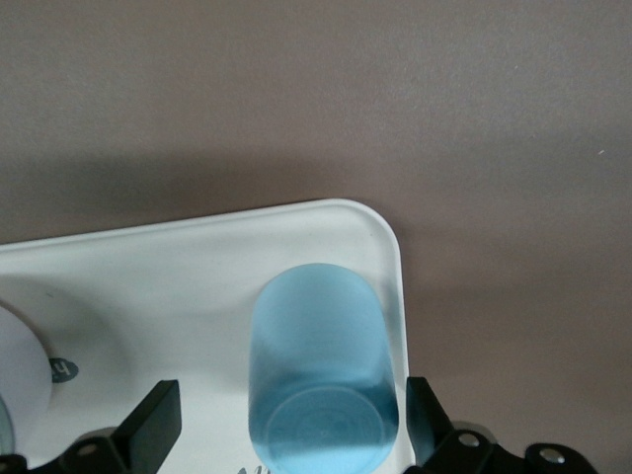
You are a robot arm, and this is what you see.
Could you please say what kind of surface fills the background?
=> The background is a plain, smooth, brownish-grey surface.
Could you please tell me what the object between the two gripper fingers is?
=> A light blue cup
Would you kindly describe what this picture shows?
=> A robot gripper's two black fingers are positioned on either side of a light blue cup on a white tray, with part of a white rounded object at the left edge.
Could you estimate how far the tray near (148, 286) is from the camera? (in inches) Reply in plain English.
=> It's roughly 8.2 inches from the lens.
